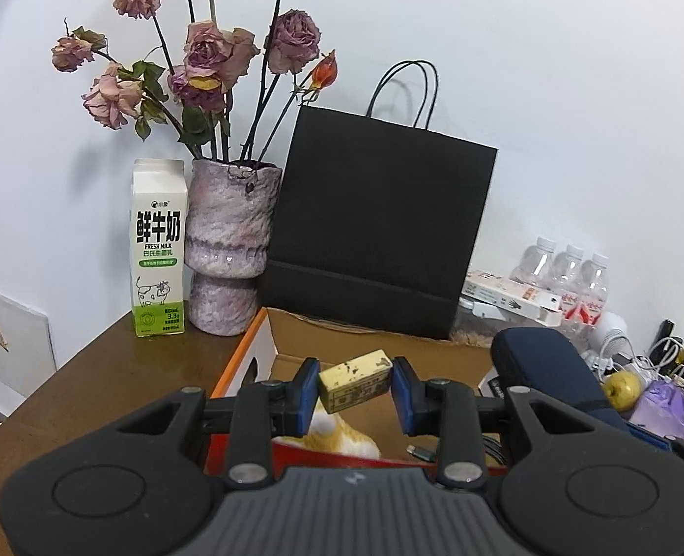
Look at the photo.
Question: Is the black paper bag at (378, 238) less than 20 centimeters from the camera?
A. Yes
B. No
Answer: B. No

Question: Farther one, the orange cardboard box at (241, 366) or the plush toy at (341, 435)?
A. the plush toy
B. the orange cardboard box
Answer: B. the orange cardboard box

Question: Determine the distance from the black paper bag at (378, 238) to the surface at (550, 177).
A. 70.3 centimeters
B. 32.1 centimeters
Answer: B. 32.1 centimeters

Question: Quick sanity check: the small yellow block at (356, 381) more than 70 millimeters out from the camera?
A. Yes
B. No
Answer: A. Yes

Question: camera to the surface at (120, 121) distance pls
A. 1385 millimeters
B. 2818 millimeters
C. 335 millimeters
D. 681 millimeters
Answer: C. 335 millimeters

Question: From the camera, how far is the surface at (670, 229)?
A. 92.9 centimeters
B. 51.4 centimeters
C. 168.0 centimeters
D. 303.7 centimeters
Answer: B. 51.4 centimeters

